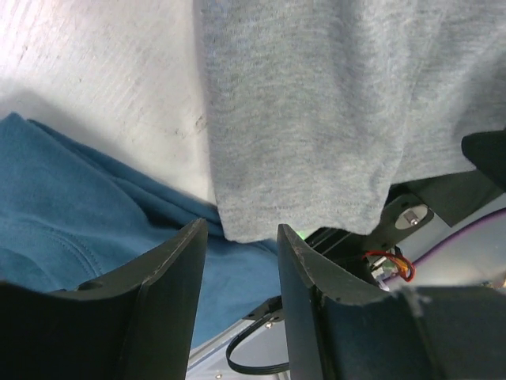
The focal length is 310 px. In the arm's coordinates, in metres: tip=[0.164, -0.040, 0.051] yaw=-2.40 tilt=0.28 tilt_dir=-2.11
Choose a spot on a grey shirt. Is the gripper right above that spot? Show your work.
Grey shirt: pixel (341, 99)
Where the gripper would land: (224, 173)
Offset right in the image ≈ 0.061 m
Offset up in the image ≈ 0.040 m
Image right, in the arm's axes = (cos(yaw), sin(yaw)) = (cos(-2.40), sin(-2.40)) = (-0.737, -0.675)
Image up, in the arm's axes = (-sin(yaw), cos(yaw)) = (0.675, -0.737)
Move = offset right · image right + offset up · image up = 0.061 · (-0.737, -0.675) + 0.040 · (0.675, -0.737) = (-0.018, -0.071) m
New position = tip + move = (0.164, -0.040) + (-0.018, -0.071) = (0.146, -0.111) m
Length of the move = √((-0.018)² + (-0.071)²) = 0.073 m
Lined up (within 0.02 m)? 0.073 ≥ 0.02, so no
